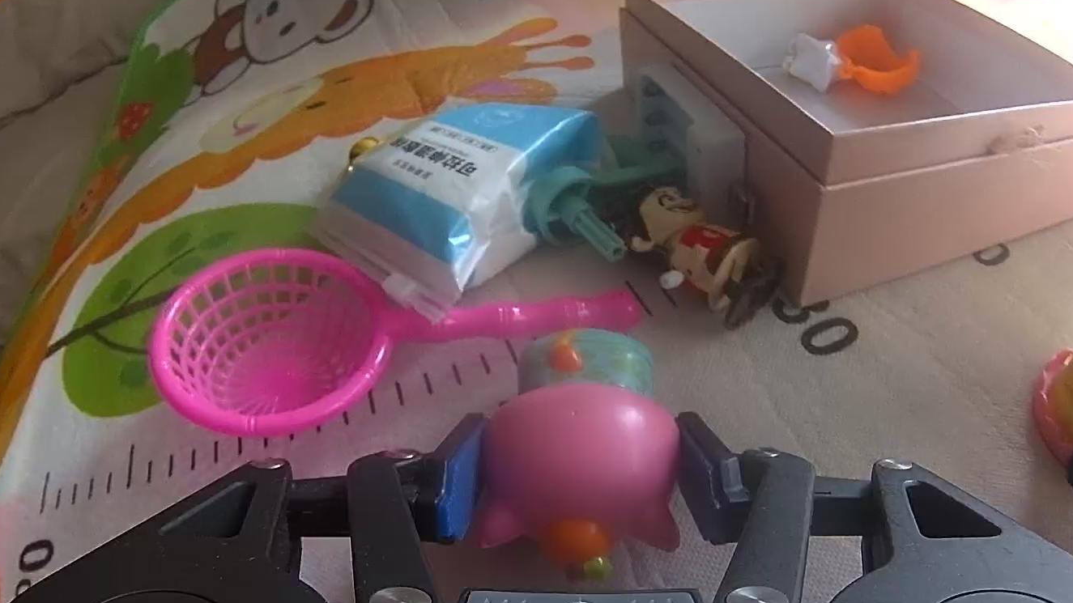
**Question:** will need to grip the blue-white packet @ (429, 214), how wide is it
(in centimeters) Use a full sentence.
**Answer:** The real-world width of the blue-white packet @ (429, 214) is close to 6.8 centimeters.

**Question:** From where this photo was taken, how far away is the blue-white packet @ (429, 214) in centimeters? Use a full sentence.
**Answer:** The camera depth at the blue-white packet @ (429, 214) is 19.3 centimeters.

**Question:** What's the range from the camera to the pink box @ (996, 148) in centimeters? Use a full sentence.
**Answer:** The distance from the camera to the pink box @ (996, 148) is 18.6 centimeters.

